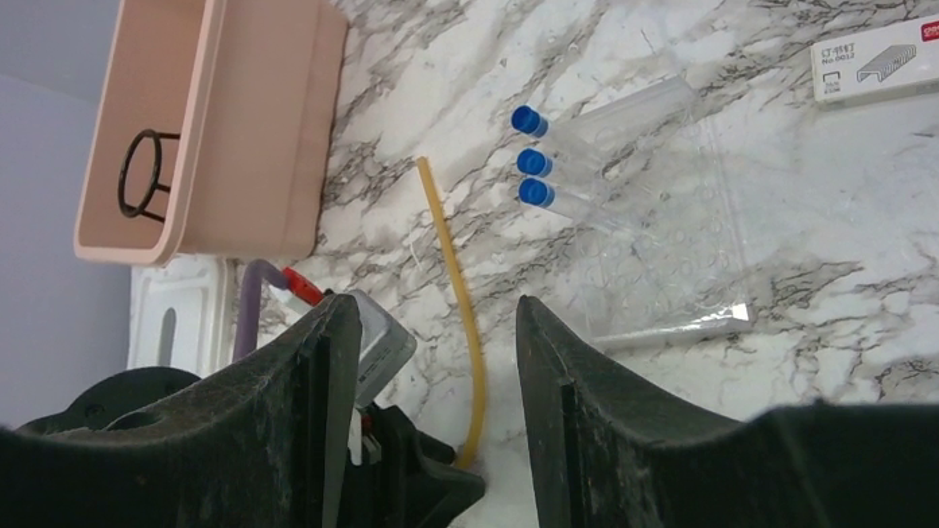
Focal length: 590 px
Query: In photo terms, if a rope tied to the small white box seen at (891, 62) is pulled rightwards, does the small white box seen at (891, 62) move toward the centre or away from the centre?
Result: Away from the centre
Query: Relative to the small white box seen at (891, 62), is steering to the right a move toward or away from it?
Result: Toward
